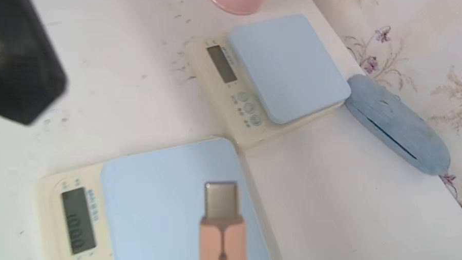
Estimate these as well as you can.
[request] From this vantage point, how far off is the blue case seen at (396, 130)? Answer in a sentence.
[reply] Along the camera's viewing axis, the blue case seen at (396, 130) is 42.7 centimeters out.
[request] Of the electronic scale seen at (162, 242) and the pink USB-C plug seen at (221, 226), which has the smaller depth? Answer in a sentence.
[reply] Weighing the electronic scale seen at (162, 242) against the pink USB-C plug seen at (221, 226) for camera distance, the nearer is the pink USB-C plug.
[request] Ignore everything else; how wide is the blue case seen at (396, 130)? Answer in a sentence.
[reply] The span of the blue case seen at (396, 130) from edge to edge is 5.5 centimeters.
